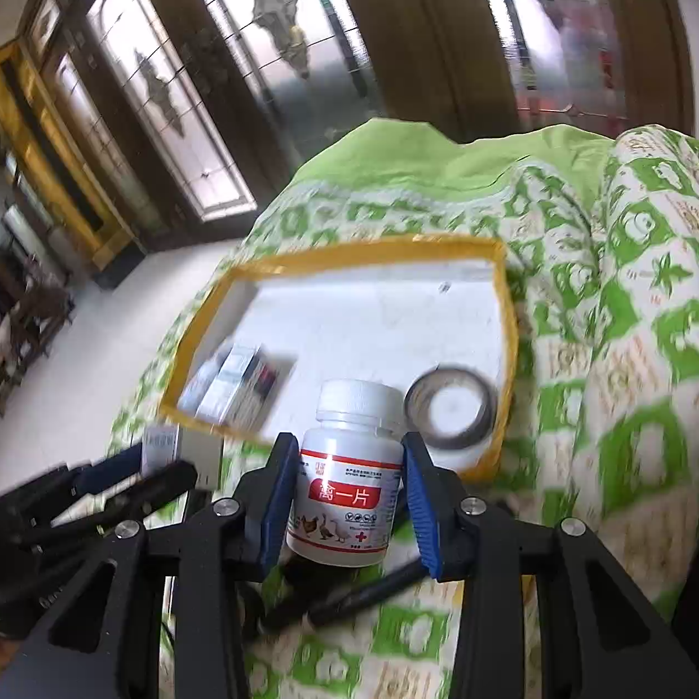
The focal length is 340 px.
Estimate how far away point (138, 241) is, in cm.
232.0
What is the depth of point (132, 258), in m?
2.318
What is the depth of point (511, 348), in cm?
19.5
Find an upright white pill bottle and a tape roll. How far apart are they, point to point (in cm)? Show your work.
Upright white pill bottle: at (348, 478), depth ≈ 10.0 cm
Tape roll: at (451, 409), depth ≈ 22.7 cm
Difference in the image plane ≈ 7.1 cm
Depth difference = 22.7 - 10.0 = 12.7 cm
Straight-line distance = sqrt(difference in the image plane^2 + depth difference^2) = sqrt(7.1^2 + 12.7^2) = 14.5 cm
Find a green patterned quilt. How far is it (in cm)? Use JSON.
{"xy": [627, 324], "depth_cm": 12.2}
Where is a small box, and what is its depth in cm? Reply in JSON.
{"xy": [183, 451], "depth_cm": 16.8}
